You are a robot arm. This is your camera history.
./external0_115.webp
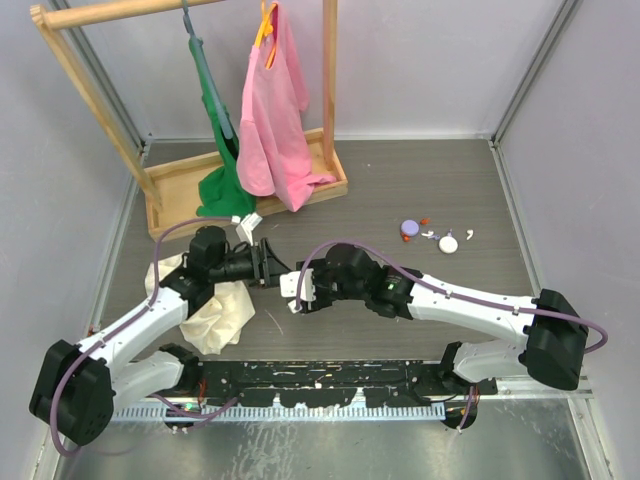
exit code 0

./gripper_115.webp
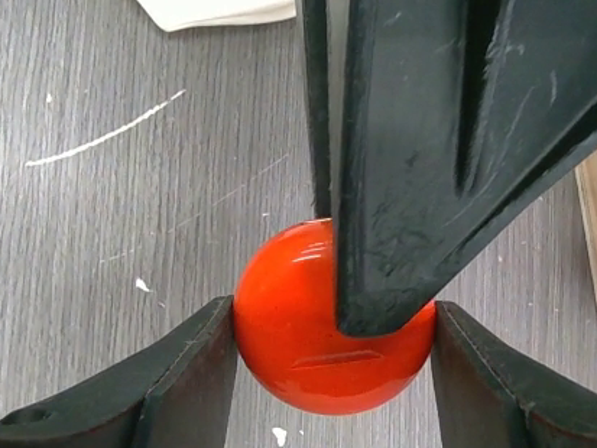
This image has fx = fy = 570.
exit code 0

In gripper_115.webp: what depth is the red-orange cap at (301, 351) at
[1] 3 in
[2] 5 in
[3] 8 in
2
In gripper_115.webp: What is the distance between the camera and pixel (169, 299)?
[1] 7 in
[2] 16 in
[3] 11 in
3
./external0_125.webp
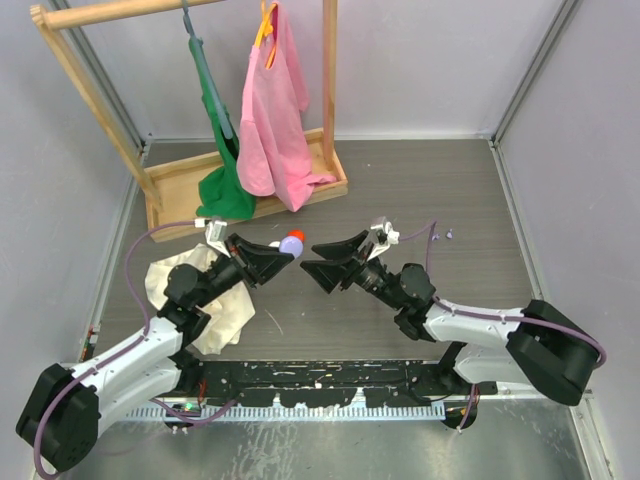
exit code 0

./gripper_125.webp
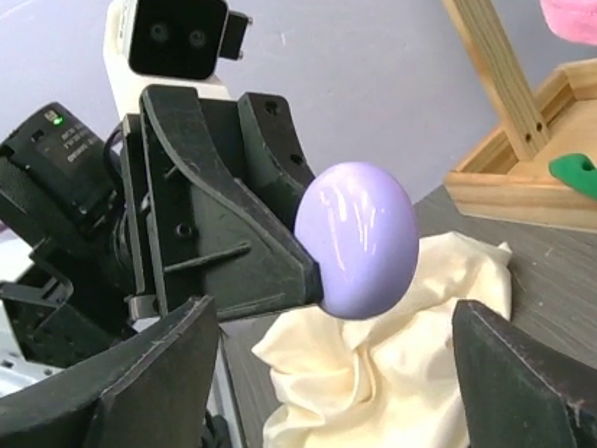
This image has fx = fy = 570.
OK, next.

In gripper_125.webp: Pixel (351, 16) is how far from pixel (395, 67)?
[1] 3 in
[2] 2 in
1
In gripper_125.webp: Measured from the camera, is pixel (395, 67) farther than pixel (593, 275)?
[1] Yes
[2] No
1
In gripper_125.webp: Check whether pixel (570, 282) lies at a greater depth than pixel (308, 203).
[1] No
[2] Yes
2
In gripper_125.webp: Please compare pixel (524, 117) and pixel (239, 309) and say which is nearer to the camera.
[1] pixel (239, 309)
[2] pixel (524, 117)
1
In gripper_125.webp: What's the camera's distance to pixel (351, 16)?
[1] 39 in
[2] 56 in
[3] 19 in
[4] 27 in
4
